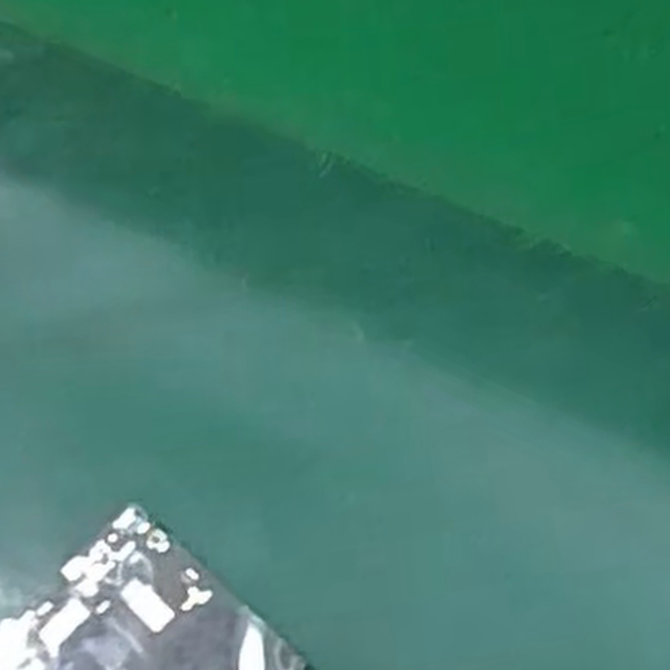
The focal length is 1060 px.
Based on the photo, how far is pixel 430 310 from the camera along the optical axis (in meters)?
0.235

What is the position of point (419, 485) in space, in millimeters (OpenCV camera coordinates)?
(18, 30, 218)

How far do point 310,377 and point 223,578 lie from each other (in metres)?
0.045

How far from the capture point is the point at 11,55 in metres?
0.294

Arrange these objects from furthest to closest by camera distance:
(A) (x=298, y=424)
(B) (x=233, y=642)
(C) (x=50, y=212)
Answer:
(C) (x=50, y=212) > (A) (x=298, y=424) > (B) (x=233, y=642)

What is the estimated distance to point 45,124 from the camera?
0.281 meters

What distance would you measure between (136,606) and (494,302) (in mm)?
94

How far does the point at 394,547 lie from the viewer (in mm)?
213

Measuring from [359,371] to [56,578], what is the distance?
71 millimetres

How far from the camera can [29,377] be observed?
0.246m

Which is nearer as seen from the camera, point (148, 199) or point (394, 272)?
point (394, 272)

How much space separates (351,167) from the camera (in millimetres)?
257

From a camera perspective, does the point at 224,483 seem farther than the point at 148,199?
No

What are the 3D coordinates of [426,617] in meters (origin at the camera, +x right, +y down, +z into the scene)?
(0.018, 0.053, 0.204)

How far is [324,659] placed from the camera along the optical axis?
20.3 centimetres

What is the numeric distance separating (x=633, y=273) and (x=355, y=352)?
0.065 metres

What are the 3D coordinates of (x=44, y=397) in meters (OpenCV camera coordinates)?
(-0.061, 0.013, 0.243)

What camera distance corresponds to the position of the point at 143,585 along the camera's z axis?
8.47 inches

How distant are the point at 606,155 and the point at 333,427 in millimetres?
99

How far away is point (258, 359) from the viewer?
239 mm

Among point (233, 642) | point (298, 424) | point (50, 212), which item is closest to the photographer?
point (233, 642)
